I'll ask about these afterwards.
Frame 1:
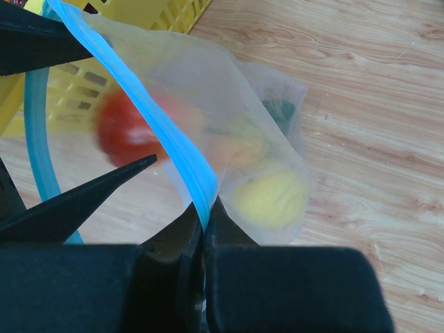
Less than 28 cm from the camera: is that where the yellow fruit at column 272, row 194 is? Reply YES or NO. NO.
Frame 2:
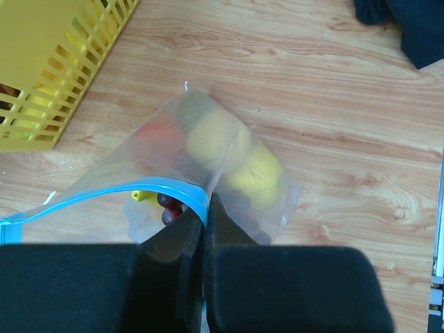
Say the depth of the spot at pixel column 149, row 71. Around 38.9 cm.
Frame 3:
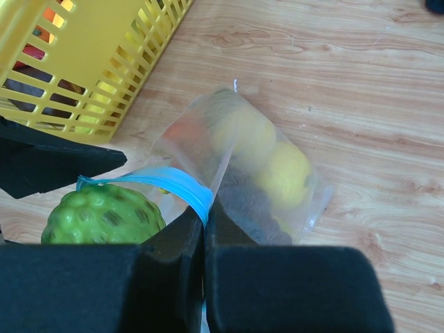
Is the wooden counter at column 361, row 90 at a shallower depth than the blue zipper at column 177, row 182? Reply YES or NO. NO.
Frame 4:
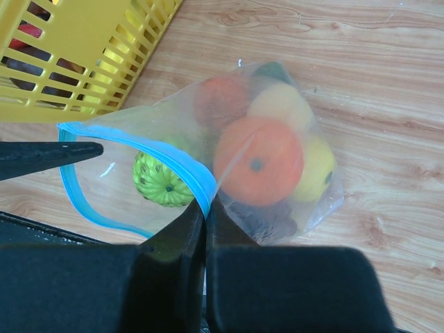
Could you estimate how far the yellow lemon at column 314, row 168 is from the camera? Around 35.1 cm.
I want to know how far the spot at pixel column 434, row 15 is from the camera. Around 33.6 cm.
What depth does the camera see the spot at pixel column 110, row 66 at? Around 32.5 cm.
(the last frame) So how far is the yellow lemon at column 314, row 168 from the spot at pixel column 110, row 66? Around 28.6 cm.
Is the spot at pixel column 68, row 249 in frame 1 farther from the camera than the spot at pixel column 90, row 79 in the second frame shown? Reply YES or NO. NO.
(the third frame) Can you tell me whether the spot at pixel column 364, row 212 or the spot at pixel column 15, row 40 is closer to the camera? The spot at pixel column 15, row 40.
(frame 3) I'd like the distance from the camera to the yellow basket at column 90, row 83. Around 28.9 cm.
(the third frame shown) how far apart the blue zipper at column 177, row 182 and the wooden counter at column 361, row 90 Around 33.3 cm.
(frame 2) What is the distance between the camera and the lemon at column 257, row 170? Around 36.0 cm.
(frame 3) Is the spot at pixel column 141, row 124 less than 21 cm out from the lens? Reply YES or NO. NO.
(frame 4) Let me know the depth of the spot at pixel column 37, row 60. Around 22.7 cm.
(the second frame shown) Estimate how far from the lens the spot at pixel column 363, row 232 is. Around 37.5 cm.
